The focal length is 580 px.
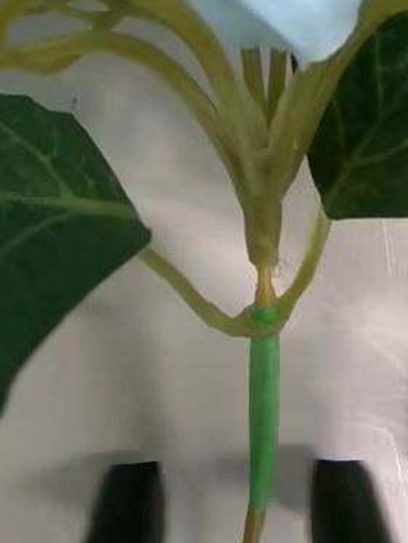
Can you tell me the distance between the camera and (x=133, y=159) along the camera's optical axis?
93 mm

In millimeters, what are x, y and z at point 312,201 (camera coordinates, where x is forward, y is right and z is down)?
(96, 18, -12)

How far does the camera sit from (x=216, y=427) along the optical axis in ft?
0.351

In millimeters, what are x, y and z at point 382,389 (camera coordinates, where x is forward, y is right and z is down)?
(105, 32, 21)

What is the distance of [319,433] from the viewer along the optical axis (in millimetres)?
108

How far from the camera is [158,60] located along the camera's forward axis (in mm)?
88

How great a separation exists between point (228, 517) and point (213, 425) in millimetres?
19

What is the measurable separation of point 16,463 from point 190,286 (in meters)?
0.045

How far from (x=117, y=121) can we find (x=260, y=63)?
0.025 meters

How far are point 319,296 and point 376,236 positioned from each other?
0.56 inches

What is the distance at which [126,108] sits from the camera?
0.297 ft

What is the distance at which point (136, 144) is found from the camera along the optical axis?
0.092 metres

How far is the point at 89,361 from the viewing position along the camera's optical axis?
0.103 meters

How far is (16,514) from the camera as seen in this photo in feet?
0.366

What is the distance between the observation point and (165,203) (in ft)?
0.312

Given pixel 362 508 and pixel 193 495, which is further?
pixel 193 495

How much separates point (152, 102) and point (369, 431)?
70 millimetres

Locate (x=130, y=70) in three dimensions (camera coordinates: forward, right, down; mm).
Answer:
(89, -12, -32)

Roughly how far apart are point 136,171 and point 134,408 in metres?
0.042
